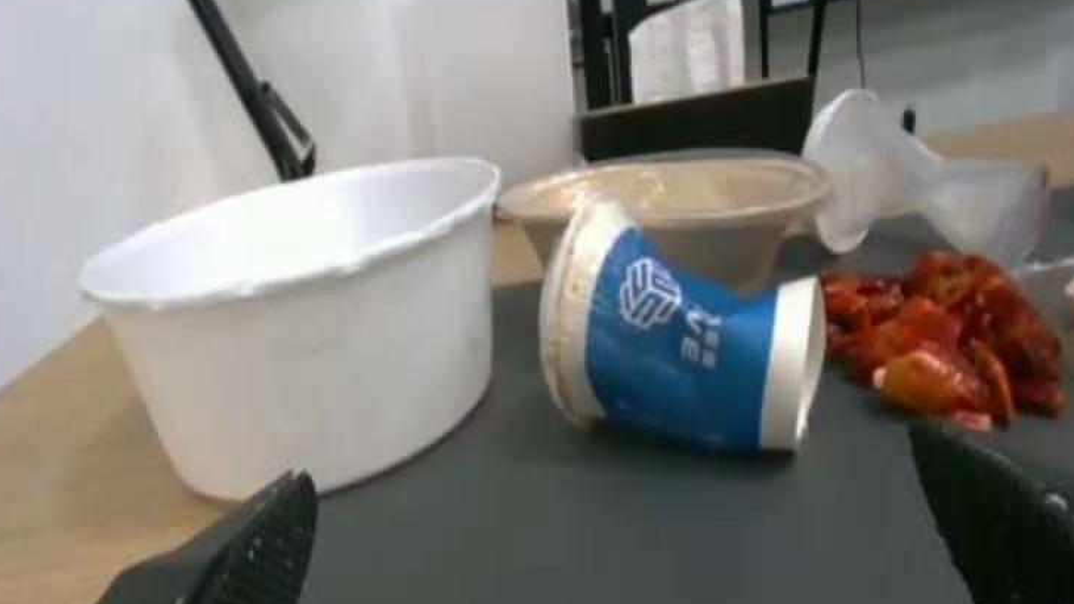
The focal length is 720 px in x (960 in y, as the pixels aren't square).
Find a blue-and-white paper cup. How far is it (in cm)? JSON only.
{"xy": [650, 350], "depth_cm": 31.6}
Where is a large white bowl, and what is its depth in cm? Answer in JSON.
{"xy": [299, 324], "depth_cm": 32.0}
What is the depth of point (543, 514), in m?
0.322
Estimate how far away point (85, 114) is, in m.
0.797
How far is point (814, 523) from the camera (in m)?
0.283
